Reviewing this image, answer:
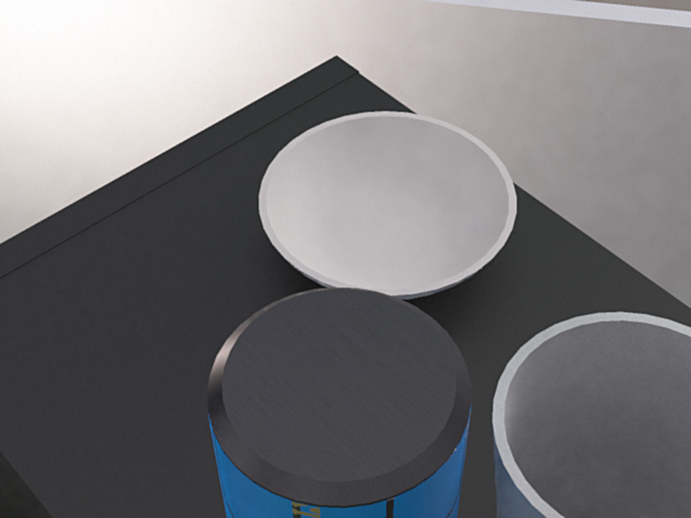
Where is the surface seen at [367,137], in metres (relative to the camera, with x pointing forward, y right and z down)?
(0.494, 0.010, -0.053)

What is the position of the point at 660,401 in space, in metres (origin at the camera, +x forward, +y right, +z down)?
(0.334, 0.093, 0.042)

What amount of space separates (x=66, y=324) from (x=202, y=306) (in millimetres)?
54

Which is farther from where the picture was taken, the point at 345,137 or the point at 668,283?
the point at 668,283

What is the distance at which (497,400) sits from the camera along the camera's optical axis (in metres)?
0.300

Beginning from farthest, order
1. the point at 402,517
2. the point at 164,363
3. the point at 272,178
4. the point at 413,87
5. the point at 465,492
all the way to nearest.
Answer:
the point at 413,87, the point at 272,178, the point at 164,363, the point at 465,492, the point at 402,517

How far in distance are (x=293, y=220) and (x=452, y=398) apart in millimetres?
207

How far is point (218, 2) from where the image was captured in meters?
0.912

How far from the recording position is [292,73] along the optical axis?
3.130 ft

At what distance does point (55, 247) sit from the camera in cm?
47.4

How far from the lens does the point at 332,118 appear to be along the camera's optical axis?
1.727ft

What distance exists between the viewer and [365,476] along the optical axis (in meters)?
0.261

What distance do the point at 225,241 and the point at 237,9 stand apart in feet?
1.579

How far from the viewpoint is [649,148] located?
3.098ft

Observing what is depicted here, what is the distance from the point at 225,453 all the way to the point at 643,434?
0.142 m

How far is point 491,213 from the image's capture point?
466mm

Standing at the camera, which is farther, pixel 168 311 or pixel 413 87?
pixel 413 87

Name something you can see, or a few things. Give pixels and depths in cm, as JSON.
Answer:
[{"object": "bowl", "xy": [388, 204], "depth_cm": 48.3}]
